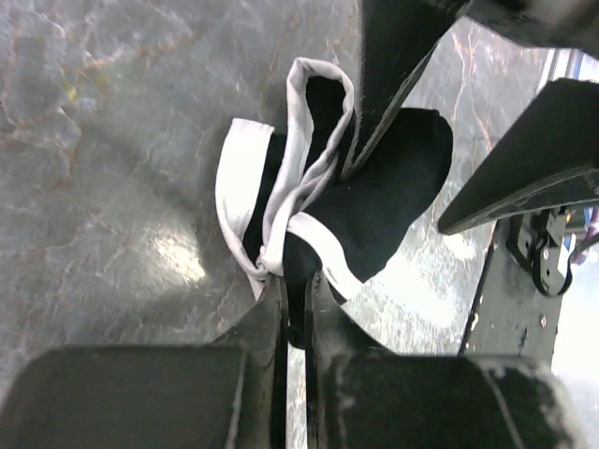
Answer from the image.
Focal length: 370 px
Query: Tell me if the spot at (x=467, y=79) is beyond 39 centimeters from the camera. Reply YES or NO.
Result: NO
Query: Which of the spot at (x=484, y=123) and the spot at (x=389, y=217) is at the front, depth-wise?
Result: the spot at (x=389, y=217)
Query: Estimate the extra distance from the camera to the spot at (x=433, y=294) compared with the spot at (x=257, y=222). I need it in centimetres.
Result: 8 centimeters
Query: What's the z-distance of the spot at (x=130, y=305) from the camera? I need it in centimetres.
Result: 13 centimeters
